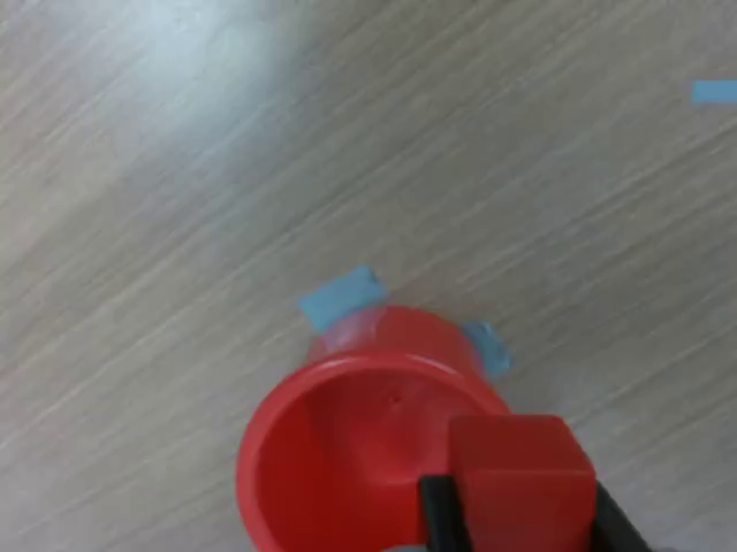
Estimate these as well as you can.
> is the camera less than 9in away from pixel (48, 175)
No
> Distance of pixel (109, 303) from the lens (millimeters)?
295mm.
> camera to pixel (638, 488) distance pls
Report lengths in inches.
Maybe 11.8in.
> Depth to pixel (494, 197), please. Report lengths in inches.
10.7in, roughly.
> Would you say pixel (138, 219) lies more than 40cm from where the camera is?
No
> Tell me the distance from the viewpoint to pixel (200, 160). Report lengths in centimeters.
Maybe 27.6cm.
